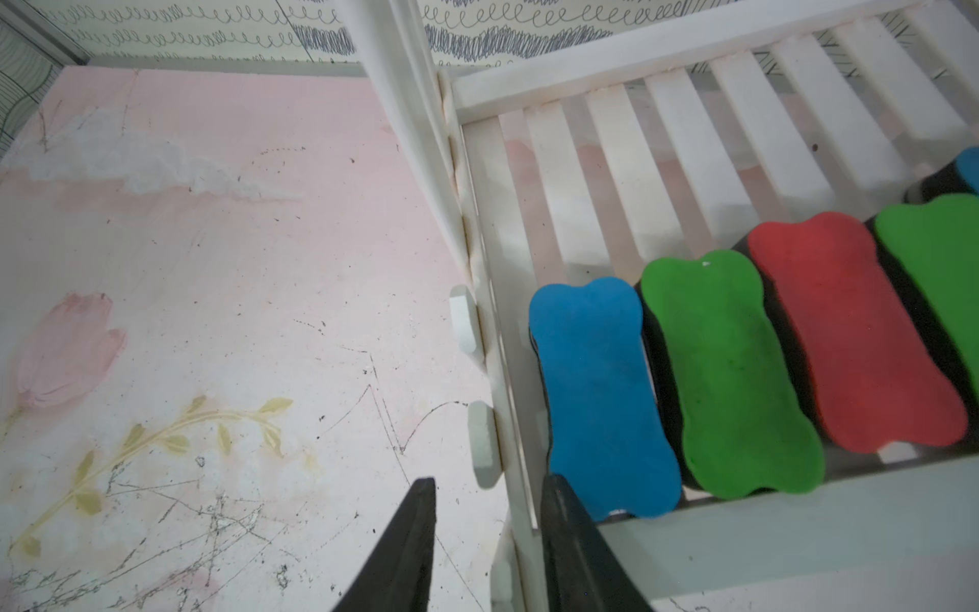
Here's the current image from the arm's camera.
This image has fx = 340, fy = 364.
how wide is the blue eraser at (598,391), more than 2 cm?
A) No
B) Yes
=> B
What's the camera's distance to the blue eraser at (598,391)?
A) 11 cm
B) 7 cm
=> A
